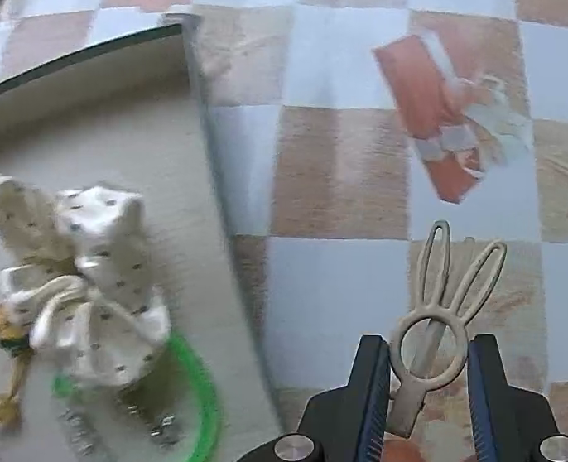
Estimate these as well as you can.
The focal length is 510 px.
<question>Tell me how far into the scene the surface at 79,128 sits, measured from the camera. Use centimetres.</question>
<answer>Looks like 25.5 centimetres.</answer>
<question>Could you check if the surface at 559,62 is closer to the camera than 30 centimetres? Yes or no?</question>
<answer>Yes.</answer>
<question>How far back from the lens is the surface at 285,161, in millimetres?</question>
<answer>Close to 242 millimetres.</answer>
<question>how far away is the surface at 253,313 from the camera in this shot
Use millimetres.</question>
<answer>About 224 millimetres.</answer>
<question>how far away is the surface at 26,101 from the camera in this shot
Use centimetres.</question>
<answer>It's 24.5 centimetres away.</answer>
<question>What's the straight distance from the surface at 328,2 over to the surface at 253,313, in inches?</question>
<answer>Close to 6.8 inches.</answer>
